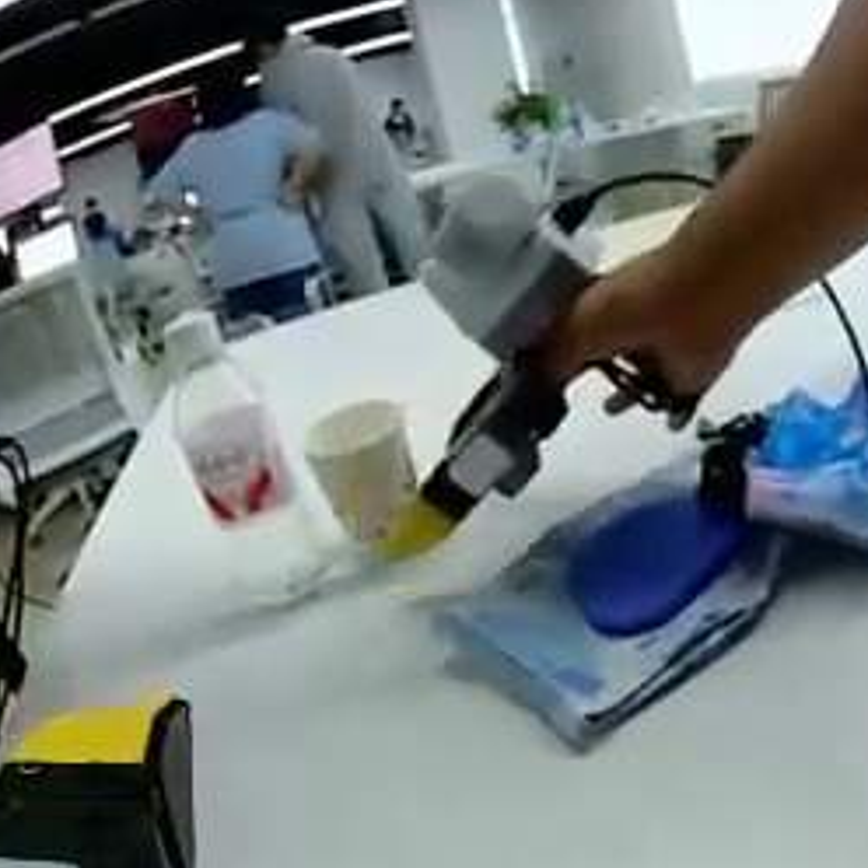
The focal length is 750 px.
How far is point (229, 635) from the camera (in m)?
0.403
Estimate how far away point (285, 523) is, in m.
0.409
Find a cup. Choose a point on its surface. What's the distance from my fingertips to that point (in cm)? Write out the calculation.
Where the fingertips would meet: pixel (531, 682), depth ~ 12.4 cm
Cup: pixel (369, 495), depth ~ 42.3 cm
Forward = object depth - fingertip depth = 42.3 - 12.4 = 29.9 cm
Right of the fingertips ~ -10.0 cm
Down from the fingertips ~ 0.7 cm
Distance = sqrt(forward**2 + right**2 + down**2) = sqrt(29.9**2 + (-10.0)**2 + 0.7**2) = 31.5 cm
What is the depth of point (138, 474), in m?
0.688
